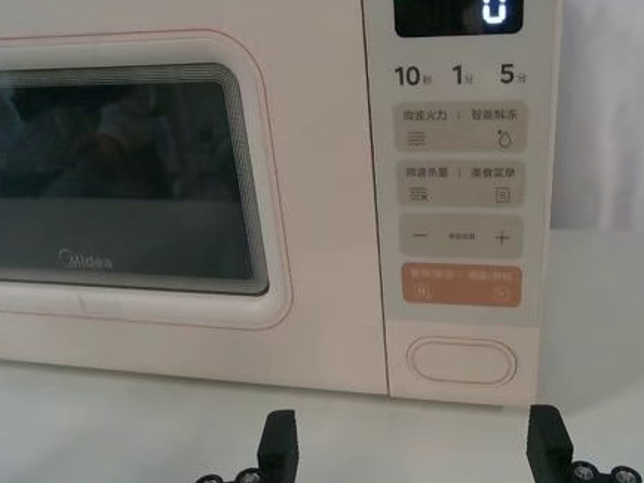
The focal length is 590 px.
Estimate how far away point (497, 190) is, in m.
0.27
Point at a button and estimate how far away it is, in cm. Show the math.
Location: (462, 358)
Endpoints: (407, 358), (515, 364)
Span in the image = √((515 − 407)² + (364 − 358)²) = 108 px
Real span ≈ 5.7 cm
Distance = focal length × real span ÷ span in the image = 590 × 5.7 ÷ 108 = 31.1 cm
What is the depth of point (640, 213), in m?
0.61
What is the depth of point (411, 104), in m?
0.26
